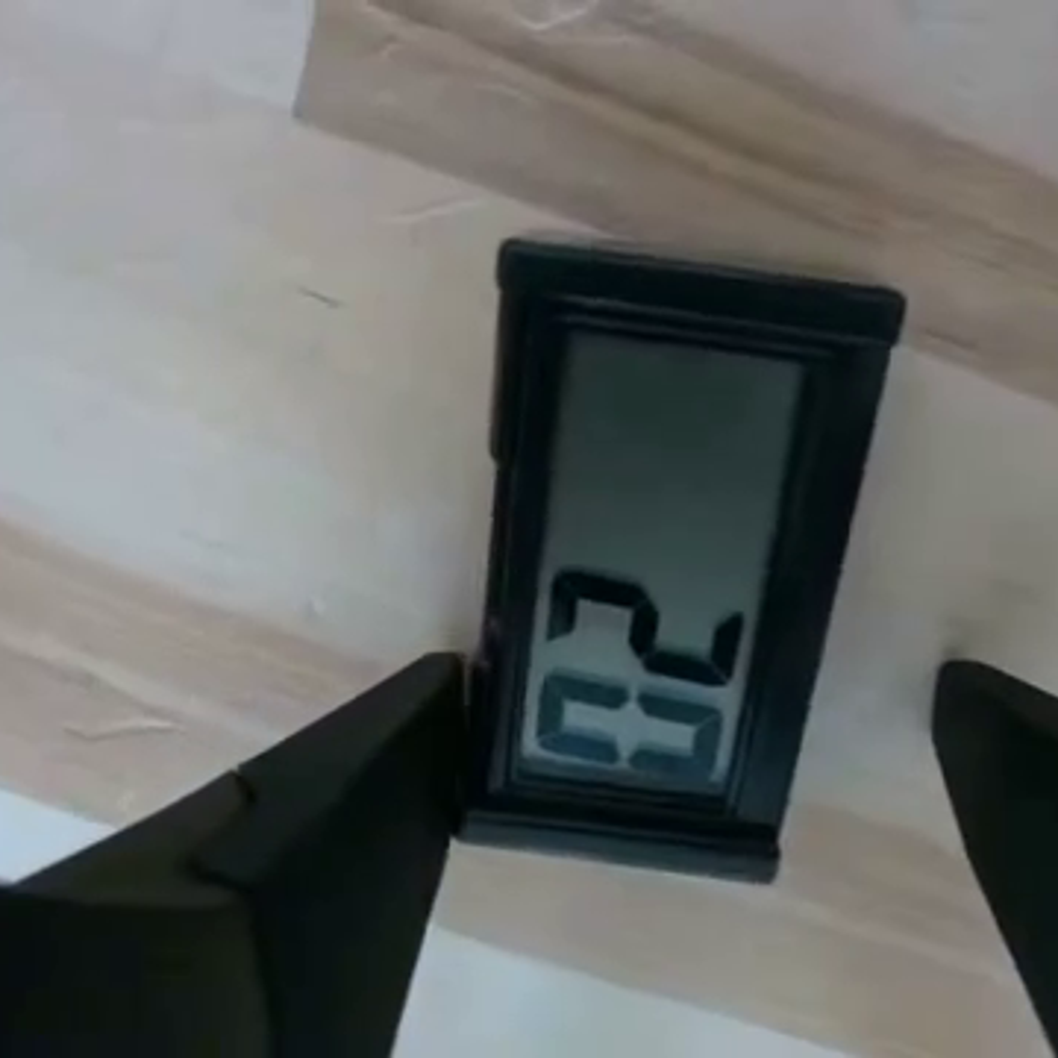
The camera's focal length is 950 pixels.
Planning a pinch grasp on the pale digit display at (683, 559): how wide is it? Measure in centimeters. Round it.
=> 4 cm
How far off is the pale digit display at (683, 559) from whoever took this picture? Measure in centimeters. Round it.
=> 10 cm
